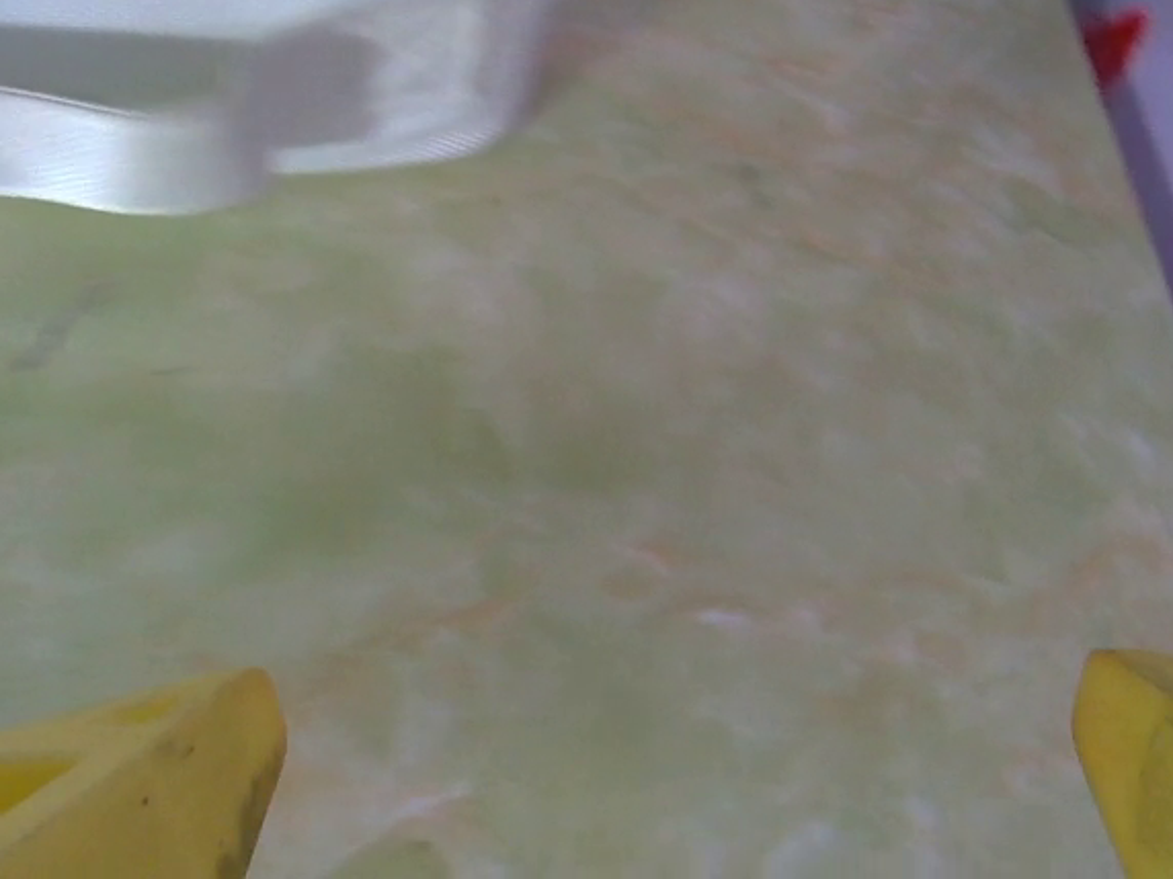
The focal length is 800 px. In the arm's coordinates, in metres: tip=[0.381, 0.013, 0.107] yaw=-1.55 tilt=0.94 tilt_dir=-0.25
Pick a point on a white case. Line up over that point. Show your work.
White case: at (201, 44)
Going straight down, the gripper lands at: (529, 742)
Error right in the image ≈ -0.082 m
Error up in the image ≈ 0.122 m
Image right, in the arm's axes = (cos(yaw), sin(yaw)) = (cos(-1.55), sin(-1.55)) = (0.021, -1.000)
Image up, in the arm's axes = (-sin(yaw), cos(yaw)) = (1.000, 0.021)
Move = error right × image right + error up × image up = -0.082 × (0.021, -1.000) + 0.122 × (1.000, 0.021) = (0.120, 0.085) m
Target = tip + move = (0.381, 0.013) + (0.120, 0.085) = (0.501, 0.098) m
Length of the move = √(0.120² + 0.085²) = 0.147 m
Lined up before moving (within 0.02 m)? 0.147 ≥ 0.02, so no
